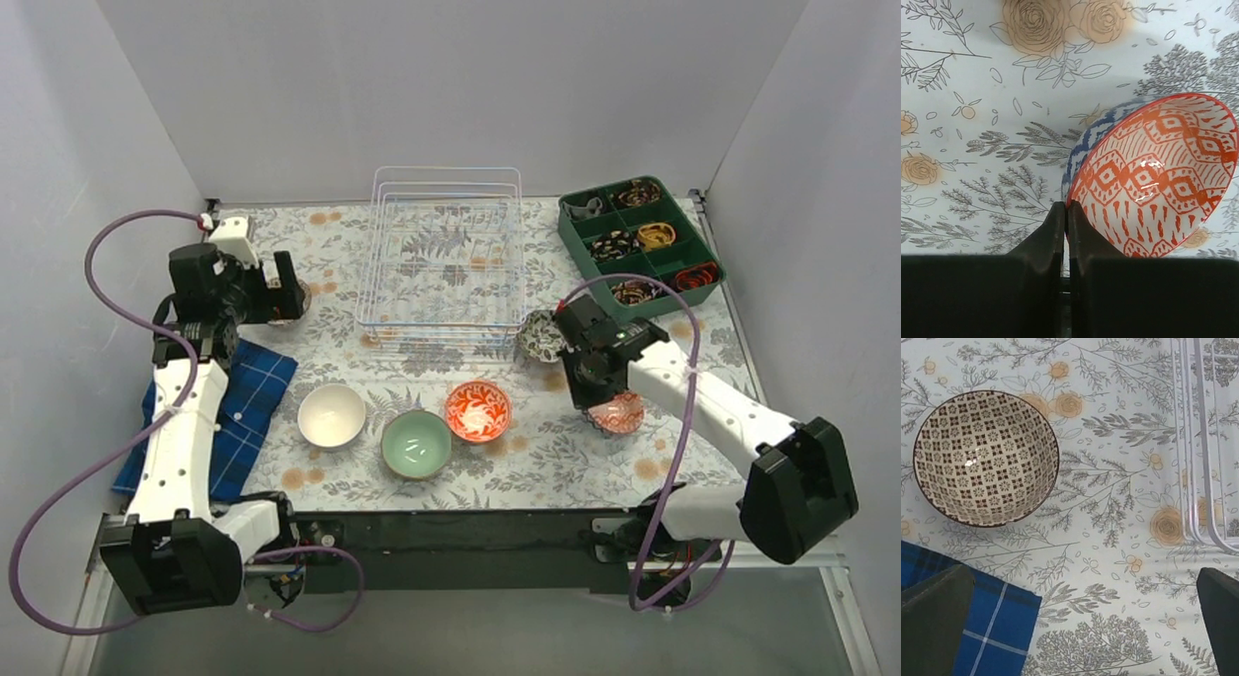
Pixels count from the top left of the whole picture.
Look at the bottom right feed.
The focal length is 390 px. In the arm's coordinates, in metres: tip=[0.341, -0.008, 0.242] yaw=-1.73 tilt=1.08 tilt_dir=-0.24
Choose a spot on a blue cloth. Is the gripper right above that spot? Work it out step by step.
Blue cloth: at (996, 645)
Going straight down, the gripper lands at: (1051, 593)
Error right in the picture ≈ -0.046 m
Error up in the picture ≈ -0.045 m
Picture right, in the arm's axes = (cos(yaw), sin(yaw)) = (cos(-1.73), sin(-1.73)) = (-0.159, -0.987)
Picture up, in the arm's axes = (-sin(yaw), cos(yaw)) = (0.987, -0.159)
Move = error right × picture right + error up × picture up = -0.046 × (-0.159, -0.987) + (-0.045) × (0.987, -0.159) = (-0.037, 0.053) m
Target = tip + move = (0.341, -0.008) + (-0.037, 0.053) = (0.304, 0.045) m
Distance to move = √((-0.037)² + 0.053²) = 0.065 m
Lined up (within 0.02 m)? 0.065 ≥ 0.02, so no
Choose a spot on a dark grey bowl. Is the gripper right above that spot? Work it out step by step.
Dark grey bowl: at (986, 457)
Going straight down, the gripper lands at: (1051, 593)
Error right in the picture ≈ -0.066 m
Error up in the picture ≈ 0.124 m
Picture right, in the arm's axes = (cos(yaw), sin(yaw)) = (cos(-1.73), sin(-1.73)) = (-0.159, -0.987)
Picture up, in the arm's axes = (-sin(yaw), cos(yaw)) = (0.987, -0.159)
Move = error right × picture right + error up × picture up = -0.066 × (-0.159, -0.987) + 0.124 × (0.987, -0.159) = (0.133, 0.045) m
Target = tip + move = (0.341, -0.008) + (0.133, 0.045) = (0.474, 0.037) m
Distance to move = √(0.133² + 0.045²) = 0.140 m
Lined up (within 0.02 m)? 0.140 ≥ 0.02, so no
